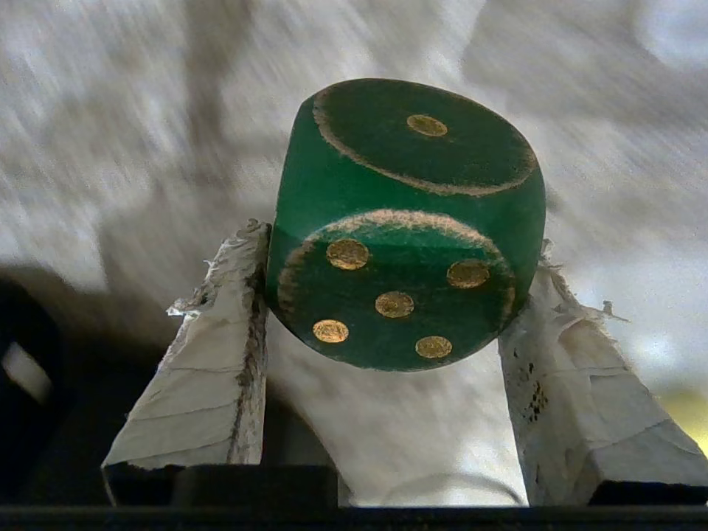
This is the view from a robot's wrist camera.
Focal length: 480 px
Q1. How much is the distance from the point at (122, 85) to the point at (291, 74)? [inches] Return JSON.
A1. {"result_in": 3.6}

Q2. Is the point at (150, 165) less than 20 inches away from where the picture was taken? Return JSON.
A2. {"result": true}

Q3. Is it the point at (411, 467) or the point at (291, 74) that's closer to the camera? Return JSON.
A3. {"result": "point at (291, 74)"}

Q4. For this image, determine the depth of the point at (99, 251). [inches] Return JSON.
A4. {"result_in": 13.7}

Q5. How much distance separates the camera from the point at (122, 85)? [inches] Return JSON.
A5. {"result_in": 9.9}

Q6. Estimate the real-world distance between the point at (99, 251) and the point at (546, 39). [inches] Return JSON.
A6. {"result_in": 12.6}

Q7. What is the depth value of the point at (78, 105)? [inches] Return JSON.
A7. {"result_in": 10.2}

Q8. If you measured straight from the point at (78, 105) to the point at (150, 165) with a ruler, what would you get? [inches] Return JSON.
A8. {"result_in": 1.9}

